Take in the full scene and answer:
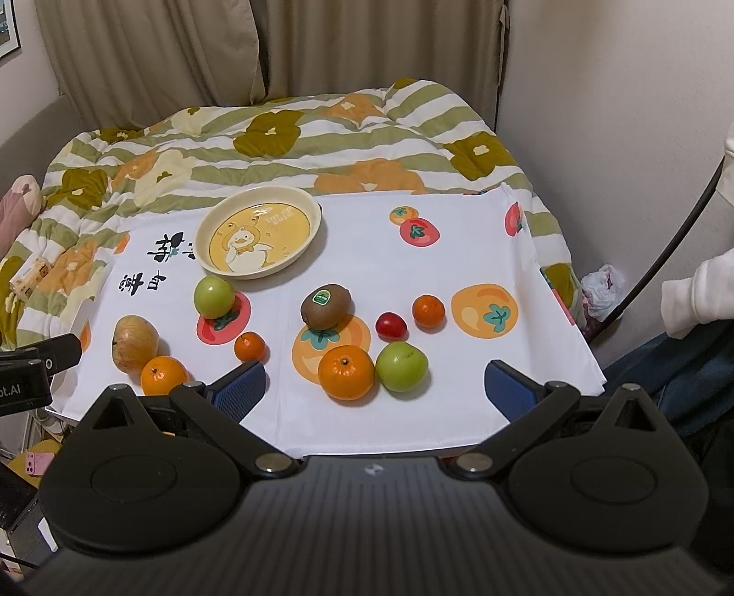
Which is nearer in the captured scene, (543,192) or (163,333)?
(163,333)

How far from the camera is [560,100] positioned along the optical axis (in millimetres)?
896

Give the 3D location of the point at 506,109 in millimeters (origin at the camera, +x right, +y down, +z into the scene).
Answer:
(604, -780, 1308)

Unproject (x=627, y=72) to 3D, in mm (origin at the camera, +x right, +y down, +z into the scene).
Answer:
(649, -537, 556)

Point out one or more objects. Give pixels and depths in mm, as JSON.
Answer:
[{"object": "green apple", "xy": [401, 365], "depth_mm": 333}, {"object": "white cloth", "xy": [367, 256], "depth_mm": 486}, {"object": "small tangerine", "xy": [429, 312], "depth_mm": 391}, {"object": "kiwi", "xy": [327, 306], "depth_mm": 389}, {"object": "red cherry tomato", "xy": [390, 325], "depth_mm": 388}]

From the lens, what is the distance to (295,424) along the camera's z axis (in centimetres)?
33.4

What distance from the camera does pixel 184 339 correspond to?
0.401 metres

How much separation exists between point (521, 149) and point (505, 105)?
248 mm

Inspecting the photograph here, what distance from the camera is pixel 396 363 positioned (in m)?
0.334

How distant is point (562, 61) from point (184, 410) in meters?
1.255

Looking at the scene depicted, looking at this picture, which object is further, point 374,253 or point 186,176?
point 186,176

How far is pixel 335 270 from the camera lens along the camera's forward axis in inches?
18.48

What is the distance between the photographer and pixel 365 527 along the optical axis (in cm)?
4.2

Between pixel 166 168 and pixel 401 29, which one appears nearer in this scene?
pixel 166 168

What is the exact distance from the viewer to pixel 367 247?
496 mm

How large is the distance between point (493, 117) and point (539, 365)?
145.4 centimetres

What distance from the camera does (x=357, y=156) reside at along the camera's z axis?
95.6cm

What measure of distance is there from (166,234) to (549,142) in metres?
1.200
